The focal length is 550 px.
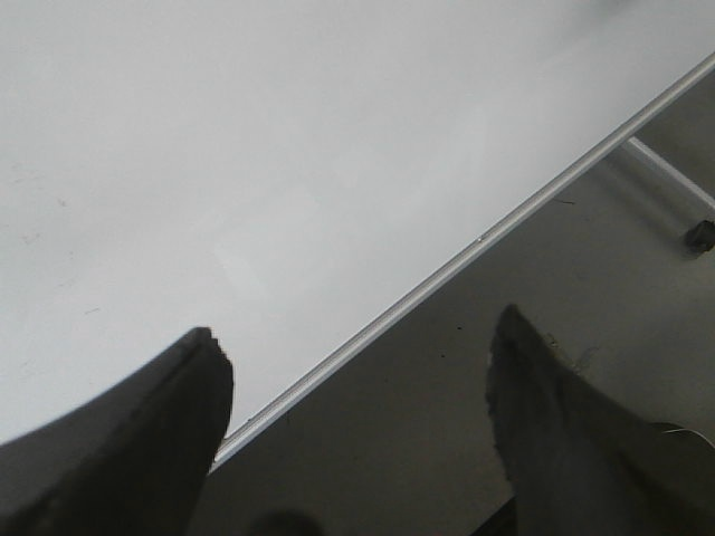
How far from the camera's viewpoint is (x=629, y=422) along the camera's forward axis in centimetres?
7.8

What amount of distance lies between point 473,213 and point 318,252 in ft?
0.471

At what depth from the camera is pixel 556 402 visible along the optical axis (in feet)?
0.283

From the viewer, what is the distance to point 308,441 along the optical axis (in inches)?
42.08

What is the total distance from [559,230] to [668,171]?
0.244 meters

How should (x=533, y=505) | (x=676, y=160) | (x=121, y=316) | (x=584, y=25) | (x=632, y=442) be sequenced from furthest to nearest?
(x=676, y=160)
(x=584, y=25)
(x=121, y=316)
(x=533, y=505)
(x=632, y=442)

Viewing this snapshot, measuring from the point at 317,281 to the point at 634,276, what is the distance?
0.967m

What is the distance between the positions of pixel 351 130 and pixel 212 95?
0.095 m

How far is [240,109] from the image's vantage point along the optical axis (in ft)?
1.062

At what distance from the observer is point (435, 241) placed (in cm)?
44.8

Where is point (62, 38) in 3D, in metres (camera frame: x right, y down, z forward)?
(-0.143, -0.099, 0.267)

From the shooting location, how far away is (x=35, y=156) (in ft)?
0.924

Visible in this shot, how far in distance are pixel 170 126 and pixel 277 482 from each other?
2.951ft

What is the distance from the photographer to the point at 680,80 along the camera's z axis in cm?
52.1

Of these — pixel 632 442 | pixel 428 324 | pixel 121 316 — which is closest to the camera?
pixel 632 442

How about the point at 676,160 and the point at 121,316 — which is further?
the point at 676,160

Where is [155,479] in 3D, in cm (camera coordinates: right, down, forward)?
(-3.1, 3.6, 8.5)

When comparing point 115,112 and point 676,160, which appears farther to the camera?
point 676,160

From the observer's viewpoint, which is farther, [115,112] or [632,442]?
[115,112]

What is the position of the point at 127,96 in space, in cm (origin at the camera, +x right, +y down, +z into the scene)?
(-12.2, -7.7, 29.1)

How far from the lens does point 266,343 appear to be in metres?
0.402

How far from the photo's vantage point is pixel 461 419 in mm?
1064

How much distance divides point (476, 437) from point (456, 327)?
0.703ft
